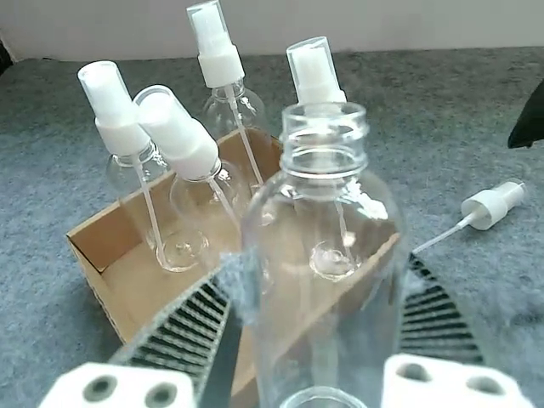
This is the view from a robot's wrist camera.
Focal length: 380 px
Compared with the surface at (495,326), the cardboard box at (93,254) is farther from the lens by 4.7 centimetres.
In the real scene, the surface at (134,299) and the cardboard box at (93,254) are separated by 4.3 centimetres, point to point.
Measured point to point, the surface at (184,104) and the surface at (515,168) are 30.9 centimetres apart.
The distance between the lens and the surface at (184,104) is 40.6 centimetres.
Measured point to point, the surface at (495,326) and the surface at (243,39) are 38.2 centimetres apart.
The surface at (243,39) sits 44.7 centimetres from the camera.
